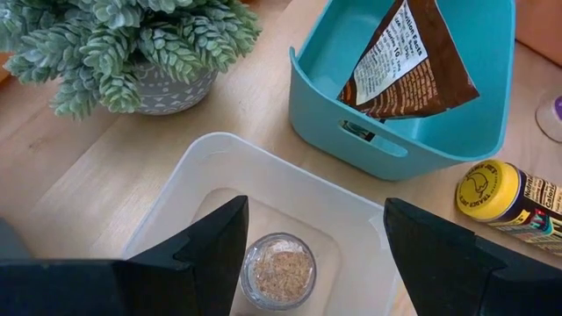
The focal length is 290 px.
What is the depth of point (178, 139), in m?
0.221
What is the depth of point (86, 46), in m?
0.128
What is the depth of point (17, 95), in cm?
20.9
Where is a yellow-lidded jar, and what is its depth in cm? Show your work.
Location: (506, 197)
Opposite edges: (504, 231), (529, 175)
Size in pixels = sqrt((529 - 504)^2 + (231 - 175)^2) = 61 px
Actual size ≈ 4.7 cm
Depth = focal length * actual size / size in pixels = 290 * 4.7 / 61 = 22.3 cm
